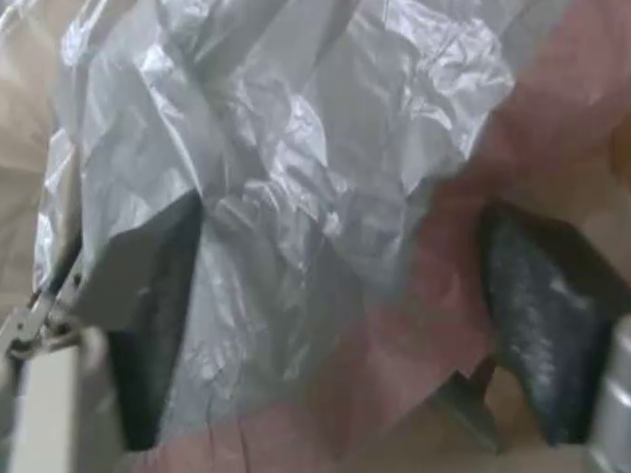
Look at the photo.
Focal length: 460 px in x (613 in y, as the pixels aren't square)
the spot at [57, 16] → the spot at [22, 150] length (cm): 17.0
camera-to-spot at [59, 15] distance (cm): 50.5
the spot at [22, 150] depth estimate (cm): 40.0
